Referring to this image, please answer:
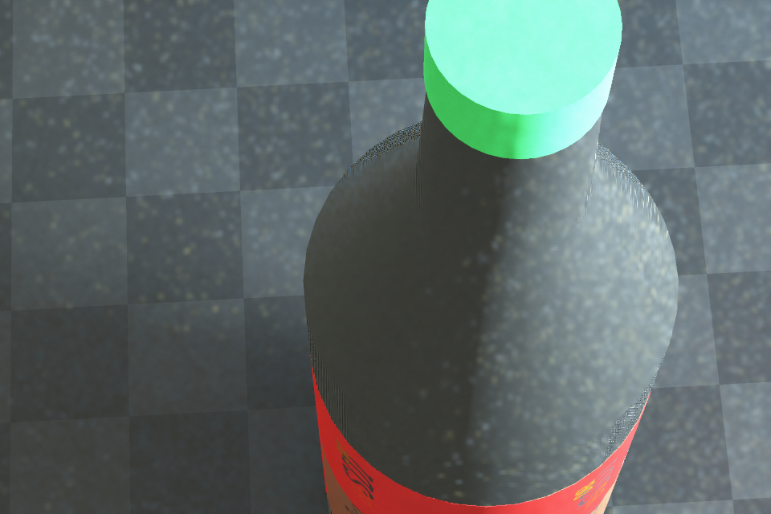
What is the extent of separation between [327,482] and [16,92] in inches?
7.15

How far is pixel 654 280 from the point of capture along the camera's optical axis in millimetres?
419

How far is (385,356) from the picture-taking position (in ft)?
1.35

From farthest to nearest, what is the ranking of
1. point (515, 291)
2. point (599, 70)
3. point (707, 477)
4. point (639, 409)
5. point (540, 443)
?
point (707, 477)
point (639, 409)
point (540, 443)
point (515, 291)
point (599, 70)

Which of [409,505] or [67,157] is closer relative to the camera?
[409,505]

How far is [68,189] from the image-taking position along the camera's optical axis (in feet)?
2.11

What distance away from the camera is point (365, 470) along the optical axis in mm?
466

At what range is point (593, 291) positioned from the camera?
396 millimetres

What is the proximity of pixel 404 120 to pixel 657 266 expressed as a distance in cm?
23.8

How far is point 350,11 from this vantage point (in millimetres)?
663

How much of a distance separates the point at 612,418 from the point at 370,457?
0.06 meters

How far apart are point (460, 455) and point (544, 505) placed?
0.161 ft

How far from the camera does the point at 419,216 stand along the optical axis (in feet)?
1.26

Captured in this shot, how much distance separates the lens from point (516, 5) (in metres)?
0.33

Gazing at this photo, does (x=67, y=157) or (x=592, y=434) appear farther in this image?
(x=67, y=157)

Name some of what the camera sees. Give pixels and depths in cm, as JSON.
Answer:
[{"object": "bottle", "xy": [490, 279], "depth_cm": 38.3}]

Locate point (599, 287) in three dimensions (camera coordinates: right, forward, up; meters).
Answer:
(0.040, 0.397, -0.006)

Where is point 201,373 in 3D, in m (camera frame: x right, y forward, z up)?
(-0.053, 0.622, -0.034)
